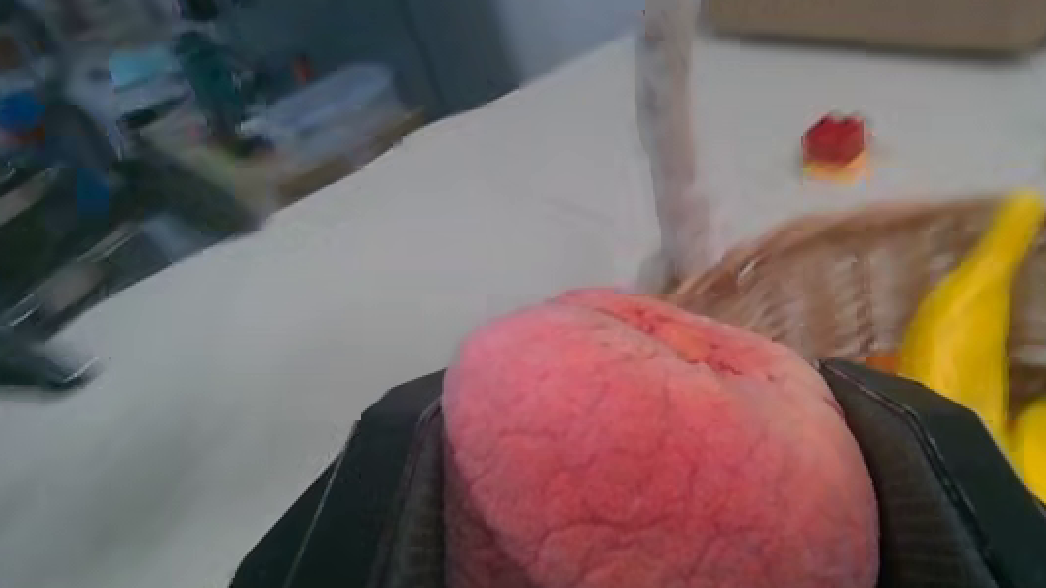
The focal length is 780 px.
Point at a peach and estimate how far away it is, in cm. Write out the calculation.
Position in the image: (660, 494)
Endpoints: (447, 544), (877, 544)
Size in pixels = 877 - 447 = 430 px
True size ≈ 4.2 cm
Distance from the camera = focal length * true size / size in pixels = 780 * 4.2 / 430 = 7.6 cm
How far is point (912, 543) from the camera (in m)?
0.071
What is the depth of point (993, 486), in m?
0.066
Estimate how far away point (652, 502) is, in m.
0.070
